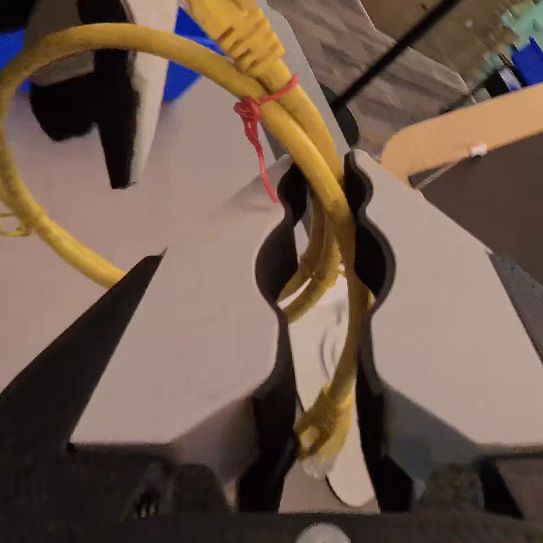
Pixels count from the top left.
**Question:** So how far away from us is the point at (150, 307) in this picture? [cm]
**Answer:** 8.6

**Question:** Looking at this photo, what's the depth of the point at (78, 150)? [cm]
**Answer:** 45.1

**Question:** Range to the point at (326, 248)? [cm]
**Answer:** 12.6

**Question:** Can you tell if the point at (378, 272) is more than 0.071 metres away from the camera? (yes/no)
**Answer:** yes

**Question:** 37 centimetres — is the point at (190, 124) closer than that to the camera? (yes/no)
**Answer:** no

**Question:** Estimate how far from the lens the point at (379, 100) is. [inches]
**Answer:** 107.9

